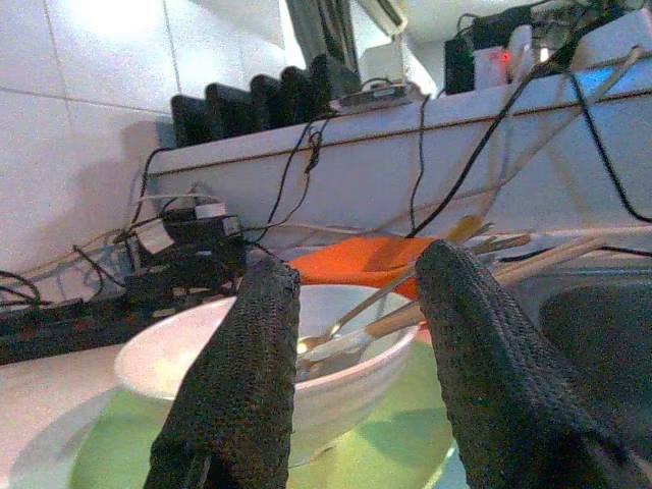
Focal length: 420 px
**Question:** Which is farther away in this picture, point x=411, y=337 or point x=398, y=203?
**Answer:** Point x=398, y=203.

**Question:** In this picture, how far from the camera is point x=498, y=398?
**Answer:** 2.4 in.

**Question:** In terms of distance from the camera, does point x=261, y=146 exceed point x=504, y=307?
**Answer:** Yes.

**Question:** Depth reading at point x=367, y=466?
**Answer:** 7.5 in.

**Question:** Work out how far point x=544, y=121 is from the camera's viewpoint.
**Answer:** 19.6 in.

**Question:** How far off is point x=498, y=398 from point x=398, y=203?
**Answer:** 21.3 in.

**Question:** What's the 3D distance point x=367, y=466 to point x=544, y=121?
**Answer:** 18.4 in.

